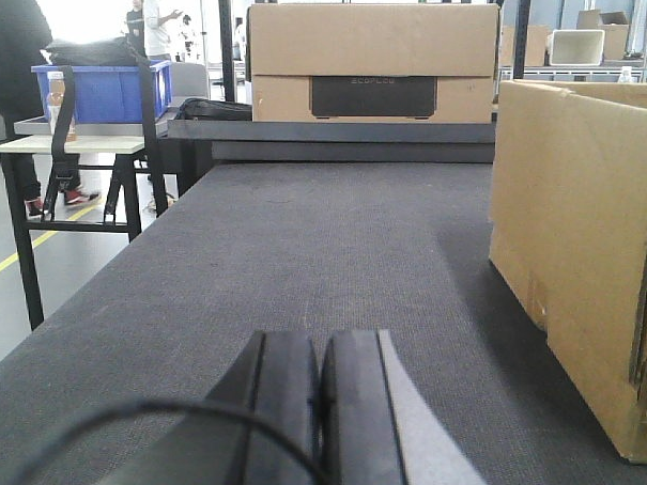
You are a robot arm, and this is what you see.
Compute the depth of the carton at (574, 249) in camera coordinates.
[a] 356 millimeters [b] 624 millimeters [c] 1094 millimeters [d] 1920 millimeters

a

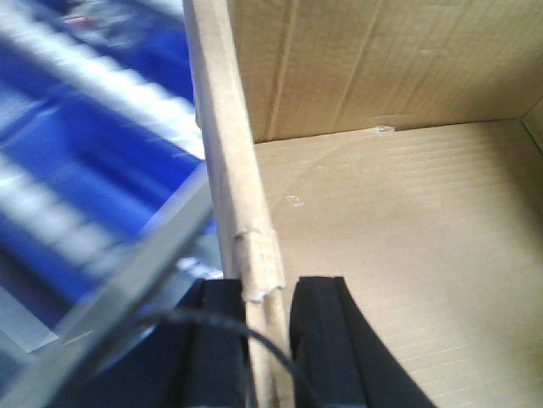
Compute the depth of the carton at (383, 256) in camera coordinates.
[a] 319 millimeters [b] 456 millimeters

a

